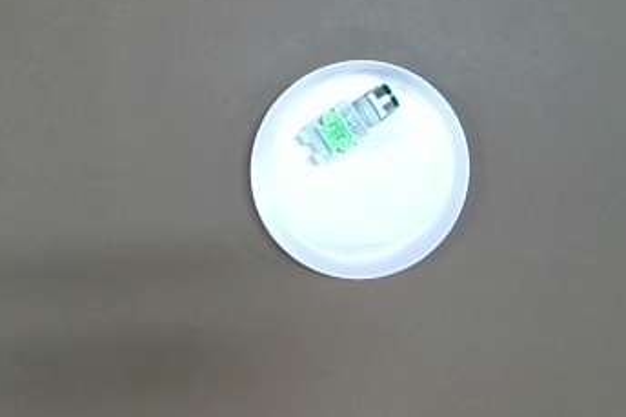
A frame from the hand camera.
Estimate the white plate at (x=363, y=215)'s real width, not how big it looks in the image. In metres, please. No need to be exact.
Approximately 0.18 m.
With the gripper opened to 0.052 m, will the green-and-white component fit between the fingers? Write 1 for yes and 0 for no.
1
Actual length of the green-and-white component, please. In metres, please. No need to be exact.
Approximately 0.08 m.
